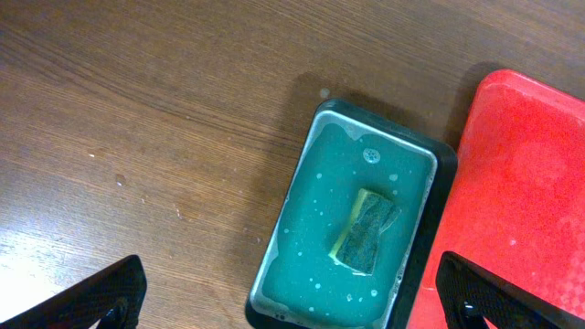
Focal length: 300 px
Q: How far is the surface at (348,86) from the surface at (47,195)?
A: 37.7 centimetres
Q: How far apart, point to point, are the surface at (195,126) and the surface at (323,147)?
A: 15.7 centimetres
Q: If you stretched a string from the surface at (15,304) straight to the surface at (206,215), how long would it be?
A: 22.0 centimetres
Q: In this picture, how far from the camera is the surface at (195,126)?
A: 35.5 centimetres
